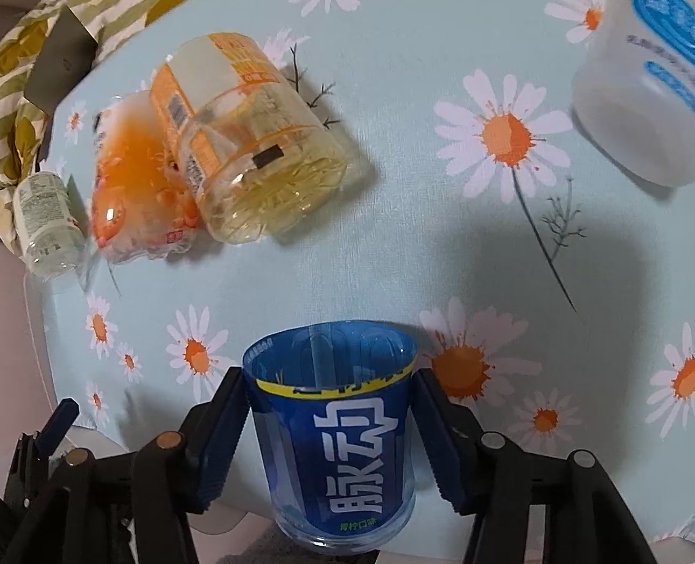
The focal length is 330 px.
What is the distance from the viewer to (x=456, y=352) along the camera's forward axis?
140mm

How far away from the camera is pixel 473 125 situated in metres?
0.123

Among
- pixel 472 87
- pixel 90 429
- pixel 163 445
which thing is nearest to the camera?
pixel 163 445

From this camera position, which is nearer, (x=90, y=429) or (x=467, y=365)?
(x=467, y=365)

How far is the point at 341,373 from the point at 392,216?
0.234 feet

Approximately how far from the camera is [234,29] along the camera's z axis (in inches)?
5.92

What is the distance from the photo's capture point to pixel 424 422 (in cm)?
9.5

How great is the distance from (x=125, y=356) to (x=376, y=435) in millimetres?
234

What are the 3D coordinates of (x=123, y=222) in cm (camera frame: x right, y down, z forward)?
(-10.4, -2.9, 12.7)

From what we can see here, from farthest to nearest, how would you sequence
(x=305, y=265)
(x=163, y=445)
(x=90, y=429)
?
(x=90, y=429)
(x=305, y=265)
(x=163, y=445)

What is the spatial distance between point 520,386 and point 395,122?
0.431 ft

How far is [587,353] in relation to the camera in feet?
0.392

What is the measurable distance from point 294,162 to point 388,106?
64 millimetres

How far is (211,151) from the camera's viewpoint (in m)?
0.098

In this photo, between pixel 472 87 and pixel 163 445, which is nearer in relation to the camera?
pixel 163 445

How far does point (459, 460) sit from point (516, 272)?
0.087 m

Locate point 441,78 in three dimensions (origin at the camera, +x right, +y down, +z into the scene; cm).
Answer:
(4.3, -9.0, 12.3)

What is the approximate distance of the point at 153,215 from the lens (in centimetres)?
13.4

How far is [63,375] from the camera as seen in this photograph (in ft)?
0.859

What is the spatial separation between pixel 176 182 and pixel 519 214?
0.521 ft

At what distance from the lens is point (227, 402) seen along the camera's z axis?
0.299ft

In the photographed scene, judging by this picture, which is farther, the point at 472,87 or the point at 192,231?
the point at 192,231

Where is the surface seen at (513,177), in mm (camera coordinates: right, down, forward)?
(70, -44, 121)
